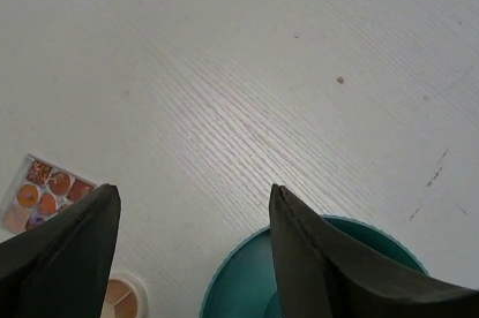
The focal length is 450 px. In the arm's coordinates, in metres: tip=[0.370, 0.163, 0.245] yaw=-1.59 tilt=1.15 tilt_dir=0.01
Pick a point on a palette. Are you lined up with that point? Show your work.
Palette: at (44, 188)
Where the gripper would land if it went straight down: (222, 240)
Gap right in the image ≈ -0.153 m
Gap up in the image ≈ 0.042 m
Image right, in the arm's axes = (cos(yaw), sin(yaw)) = (cos(-1.59), sin(-1.59)) = (-0.019, -1.000)
Image up, in the arm's axes = (-sin(yaw), cos(yaw)) = (1.000, -0.019)
Move = gap right × image right + gap up × image up = -0.153 × (-0.019, -1.000) + 0.042 × (1.000, -0.019) = (0.045, 0.152) m
Target = tip + move = (0.370, 0.163) + (0.045, 0.152) = (0.415, 0.315) m
Length of the move = √(0.045² + 0.152²) = 0.159 m
Lined up (within 0.02 m)? 0.159 ≥ 0.02, so no
